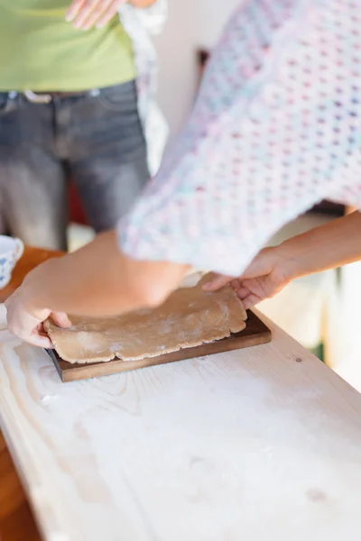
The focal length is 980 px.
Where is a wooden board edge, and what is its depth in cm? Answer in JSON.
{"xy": [165, 358], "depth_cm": 141.1}
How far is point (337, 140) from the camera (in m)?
1.076
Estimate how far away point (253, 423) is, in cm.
129.2
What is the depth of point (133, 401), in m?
1.332
